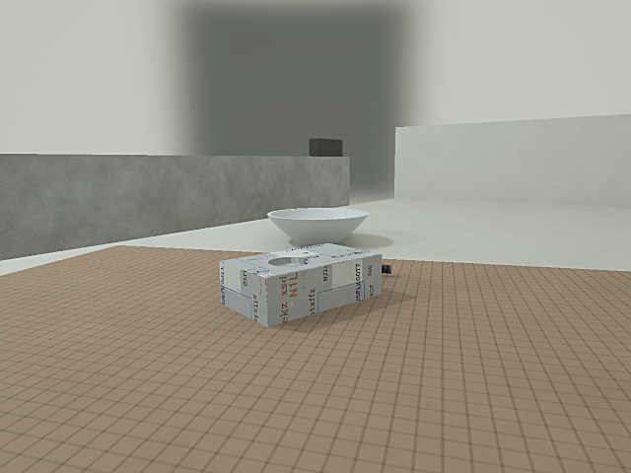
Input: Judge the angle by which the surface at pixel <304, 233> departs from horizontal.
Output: 43 deg
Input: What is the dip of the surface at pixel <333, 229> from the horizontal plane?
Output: 46 deg
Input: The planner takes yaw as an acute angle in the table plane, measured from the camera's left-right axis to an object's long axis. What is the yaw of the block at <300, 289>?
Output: 40 deg
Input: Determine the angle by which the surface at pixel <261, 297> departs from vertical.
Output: 0 deg
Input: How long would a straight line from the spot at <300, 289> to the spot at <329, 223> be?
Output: 8.9in
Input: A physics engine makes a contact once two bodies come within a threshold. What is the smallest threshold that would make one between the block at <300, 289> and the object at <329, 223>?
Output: 5.1in
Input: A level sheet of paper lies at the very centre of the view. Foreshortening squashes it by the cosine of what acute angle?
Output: 80 deg
